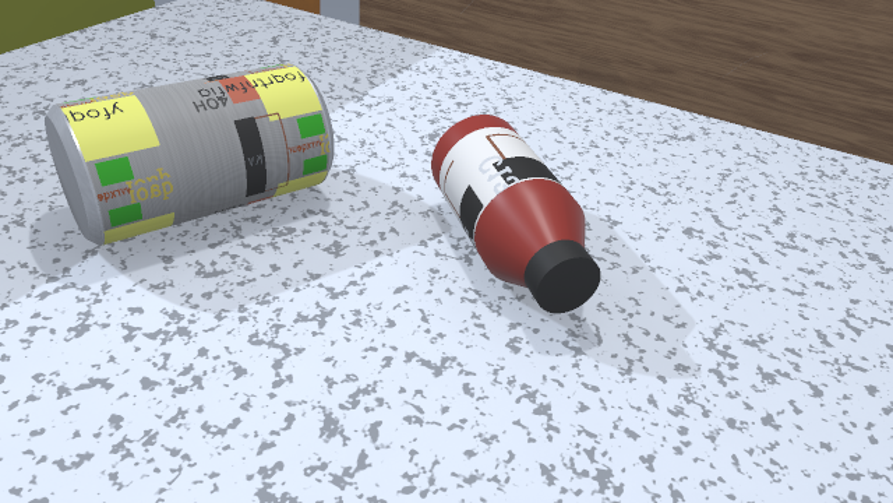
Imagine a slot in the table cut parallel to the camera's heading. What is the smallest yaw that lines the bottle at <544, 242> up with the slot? around 22 degrees
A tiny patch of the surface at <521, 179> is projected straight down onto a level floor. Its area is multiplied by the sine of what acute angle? around 78 degrees
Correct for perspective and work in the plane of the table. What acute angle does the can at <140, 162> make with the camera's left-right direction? around 37 degrees
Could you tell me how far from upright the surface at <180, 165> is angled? around 19 degrees
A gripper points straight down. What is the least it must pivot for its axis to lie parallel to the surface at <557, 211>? around 59 degrees
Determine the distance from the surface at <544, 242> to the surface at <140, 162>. around 17.9cm
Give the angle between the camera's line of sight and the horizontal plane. around 36 degrees
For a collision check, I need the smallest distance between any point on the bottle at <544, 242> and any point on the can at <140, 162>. around 5.1cm
